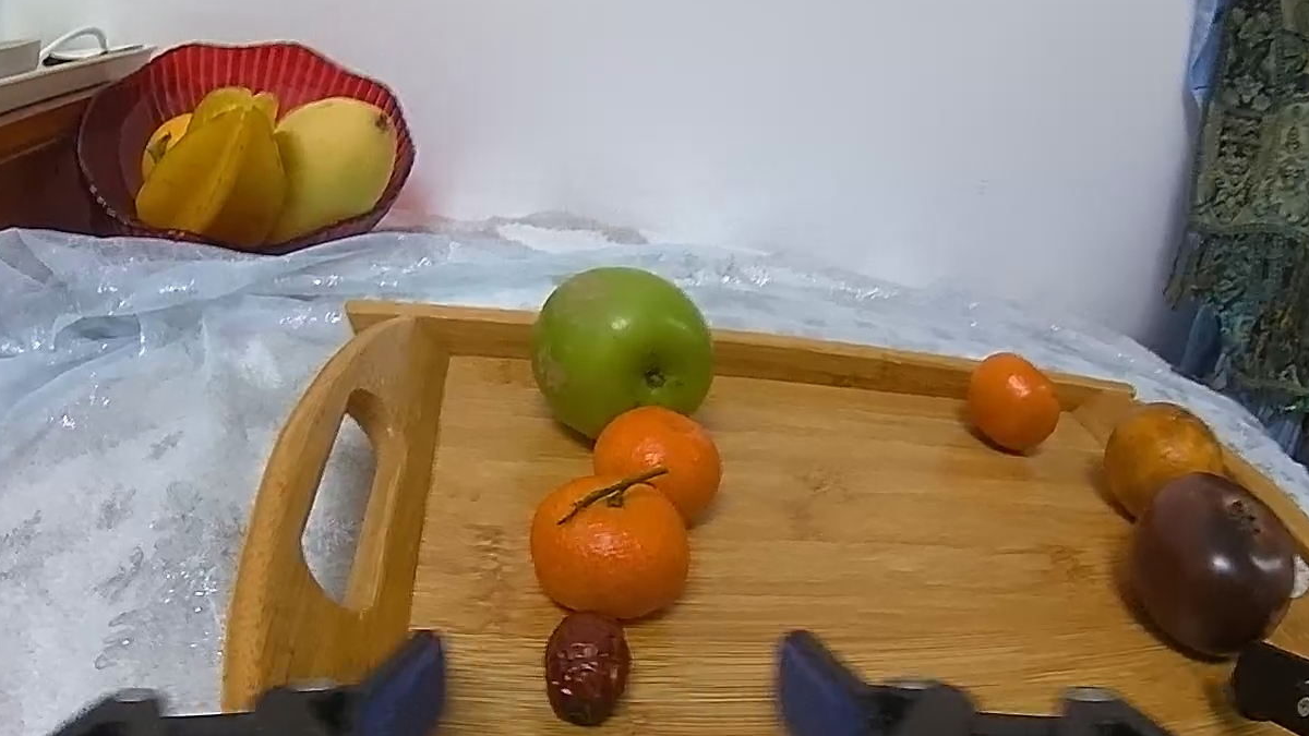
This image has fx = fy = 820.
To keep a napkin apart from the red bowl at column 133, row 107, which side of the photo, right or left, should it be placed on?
right
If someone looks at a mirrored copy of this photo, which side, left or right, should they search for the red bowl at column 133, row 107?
right
